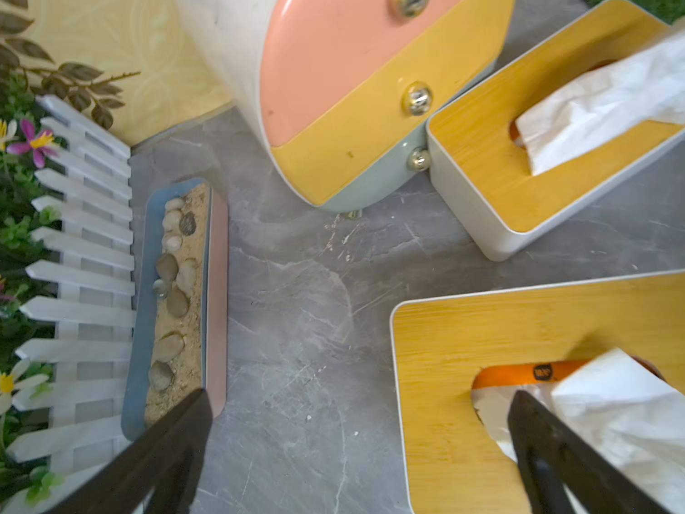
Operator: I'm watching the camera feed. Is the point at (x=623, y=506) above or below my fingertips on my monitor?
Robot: below
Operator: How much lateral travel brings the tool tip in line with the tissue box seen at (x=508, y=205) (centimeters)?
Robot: right 11.9
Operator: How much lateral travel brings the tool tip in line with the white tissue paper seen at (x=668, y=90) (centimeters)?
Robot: right 19.8
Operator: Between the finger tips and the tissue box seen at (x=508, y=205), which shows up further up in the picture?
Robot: the tissue box seen at (x=508, y=205)
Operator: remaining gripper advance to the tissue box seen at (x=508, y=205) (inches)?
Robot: 6.2
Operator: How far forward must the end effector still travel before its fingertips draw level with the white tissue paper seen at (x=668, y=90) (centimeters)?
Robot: 14.7
